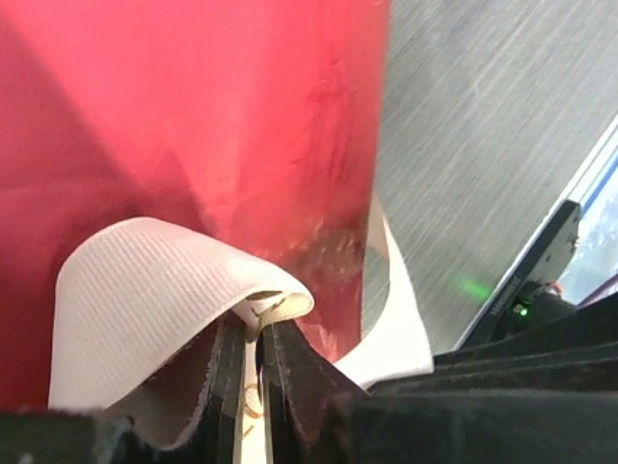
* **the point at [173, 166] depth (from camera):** 5.5 inches.
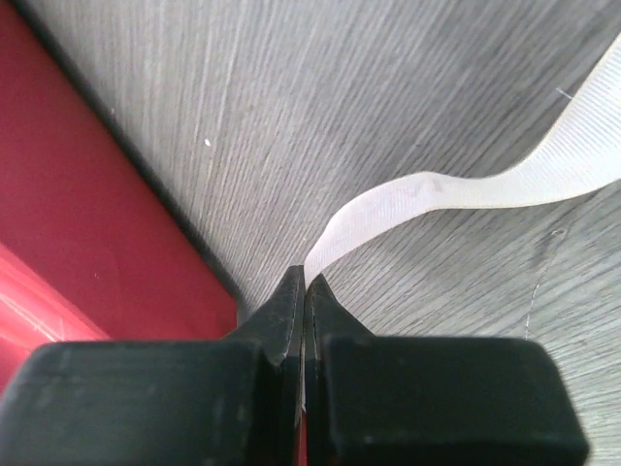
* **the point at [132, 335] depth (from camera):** 8.3 inches.
